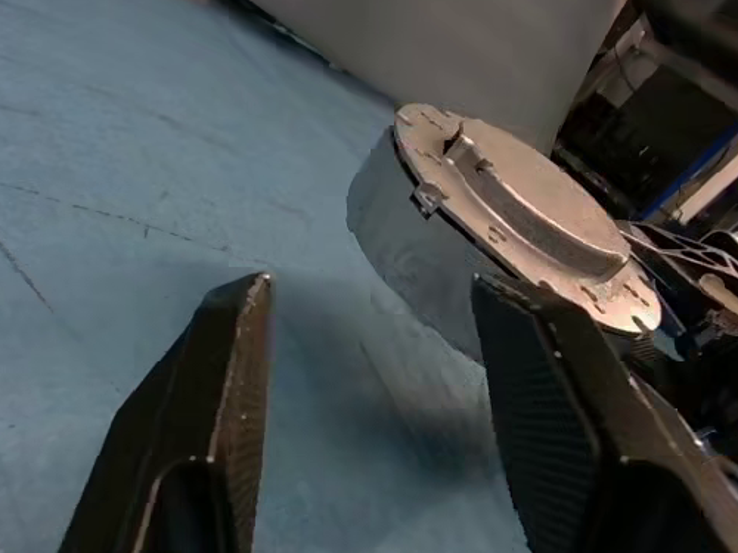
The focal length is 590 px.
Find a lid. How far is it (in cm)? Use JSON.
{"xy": [523, 205], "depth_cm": 15.9}
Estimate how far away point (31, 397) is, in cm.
11.5
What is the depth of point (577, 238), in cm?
16.1
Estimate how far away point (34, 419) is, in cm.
11.2
